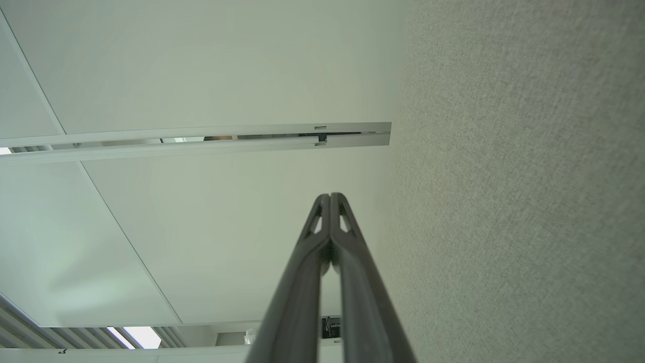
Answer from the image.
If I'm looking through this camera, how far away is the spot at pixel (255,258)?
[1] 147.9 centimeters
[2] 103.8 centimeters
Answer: [2] 103.8 centimeters
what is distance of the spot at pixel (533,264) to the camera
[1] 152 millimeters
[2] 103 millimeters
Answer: [1] 152 millimeters
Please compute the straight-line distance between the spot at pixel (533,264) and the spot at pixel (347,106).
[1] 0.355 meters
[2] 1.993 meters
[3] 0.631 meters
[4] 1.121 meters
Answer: [3] 0.631 meters
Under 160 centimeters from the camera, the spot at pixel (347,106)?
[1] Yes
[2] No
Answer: [1] Yes
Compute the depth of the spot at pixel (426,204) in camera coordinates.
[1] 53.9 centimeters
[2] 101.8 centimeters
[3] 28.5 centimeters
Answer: [3] 28.5 centimeters
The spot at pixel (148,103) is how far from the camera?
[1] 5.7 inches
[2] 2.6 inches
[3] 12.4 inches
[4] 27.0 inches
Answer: [4] 27.0 inches
